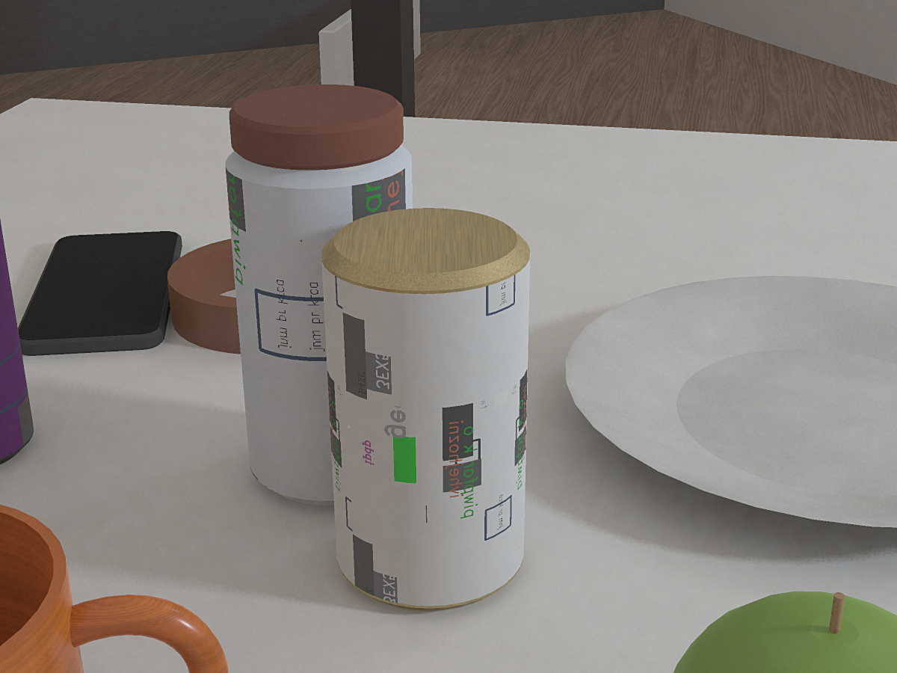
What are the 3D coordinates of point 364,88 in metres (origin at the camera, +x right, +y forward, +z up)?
(-0.031, 0.478, 0.091)

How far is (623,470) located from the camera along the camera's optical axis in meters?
0.518

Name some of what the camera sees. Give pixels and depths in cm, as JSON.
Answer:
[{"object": "phone", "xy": [102, 294], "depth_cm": 66.2}, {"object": "can", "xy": [427, 404], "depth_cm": 39.9}]

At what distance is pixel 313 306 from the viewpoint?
45.5 centimetres

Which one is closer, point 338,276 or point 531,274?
point 338,276

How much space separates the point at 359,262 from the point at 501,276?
0.043m

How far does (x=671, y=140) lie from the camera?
933mm

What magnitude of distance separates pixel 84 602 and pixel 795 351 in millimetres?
382

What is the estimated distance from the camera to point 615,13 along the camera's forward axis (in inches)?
172.16

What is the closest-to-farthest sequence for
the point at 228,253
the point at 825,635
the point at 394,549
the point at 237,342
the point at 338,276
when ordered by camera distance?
1. the point at 825,635
2. the point at 338,276
3. the point at 394,549
4. the point at 237,342
5. the point at 228,253

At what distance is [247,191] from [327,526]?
0.128 m

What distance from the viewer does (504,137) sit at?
94.3 cm

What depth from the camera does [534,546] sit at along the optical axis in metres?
0.471

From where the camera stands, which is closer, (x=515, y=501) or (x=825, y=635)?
(x=825, y=635)

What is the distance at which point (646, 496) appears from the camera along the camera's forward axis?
0.501m

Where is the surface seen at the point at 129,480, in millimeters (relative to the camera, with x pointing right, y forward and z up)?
(-126, 514, -57)

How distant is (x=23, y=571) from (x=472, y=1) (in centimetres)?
396.7

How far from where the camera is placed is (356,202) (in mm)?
442
